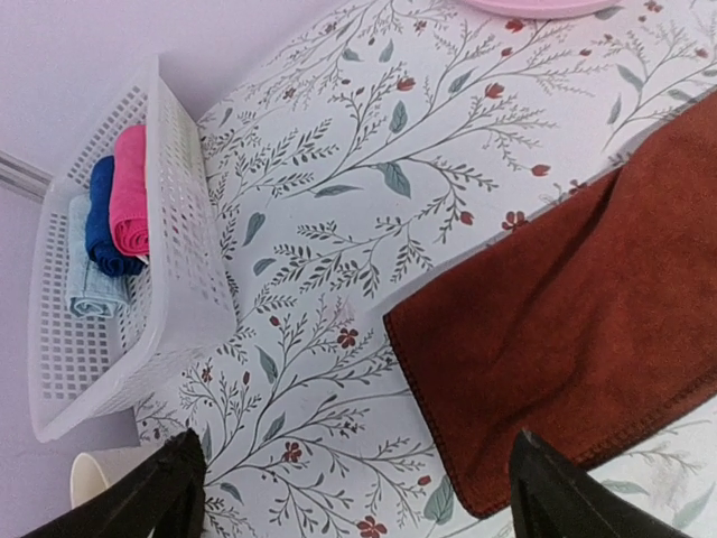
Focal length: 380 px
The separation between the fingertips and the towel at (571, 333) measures 13.7 cm.
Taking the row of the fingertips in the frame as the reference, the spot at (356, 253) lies above it.
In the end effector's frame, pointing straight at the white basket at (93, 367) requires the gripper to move down.
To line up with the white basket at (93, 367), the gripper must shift left.
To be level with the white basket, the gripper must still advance 19.1 cm.
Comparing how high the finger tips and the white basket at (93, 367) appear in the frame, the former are lower.
